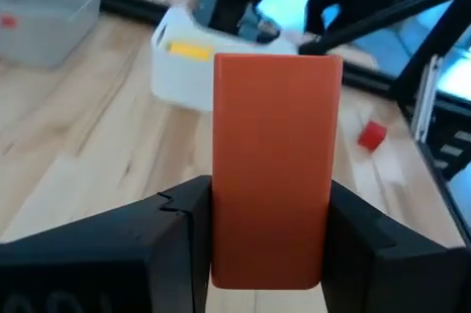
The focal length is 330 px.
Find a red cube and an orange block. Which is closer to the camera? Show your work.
Red cube: at (373, 134), depth ≈ 49.7 cm
Orange block: at (277, 90), depth ≈ 8.3 cm
Depths: 8.3 < 49.7
Closer to the camera: orange block
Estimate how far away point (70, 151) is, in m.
0.354
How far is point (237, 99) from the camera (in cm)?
8.4
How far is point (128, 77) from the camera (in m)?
0.473
